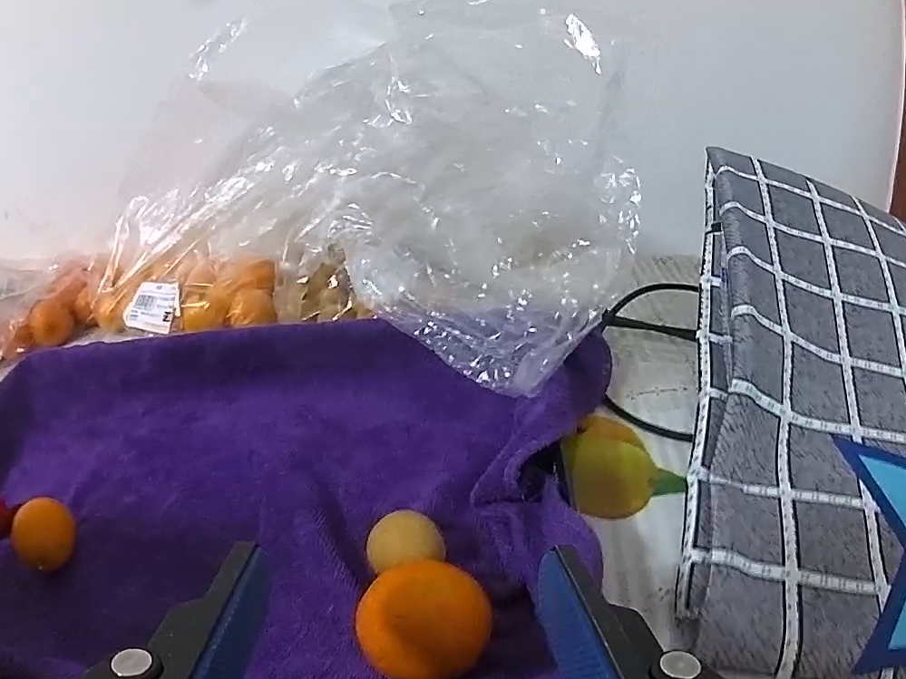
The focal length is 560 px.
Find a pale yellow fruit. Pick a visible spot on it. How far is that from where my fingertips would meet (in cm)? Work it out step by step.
Where the fingertips would meet: pixel (406, 565), depth ≈ 12.9 cm
Pale yellow fruit: pixel (406, 539), depth ≈ 18.2 cm
Ahead = object depth − fingertip depth = 18.2 − 12.9 = 5.3 cm
Right of the fingertips ≈ 0.1 cm
Down from the fingertips ≈ 0.6 cm
Distance = √(ahead² + right² + down²) = √(5.3² + 0.1² + 0.6²) = 5.3 cm
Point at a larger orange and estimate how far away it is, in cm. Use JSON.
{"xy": [424, 621], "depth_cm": 15.0}
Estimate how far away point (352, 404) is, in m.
0.280
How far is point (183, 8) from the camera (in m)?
0.327
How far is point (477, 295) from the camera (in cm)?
27.1
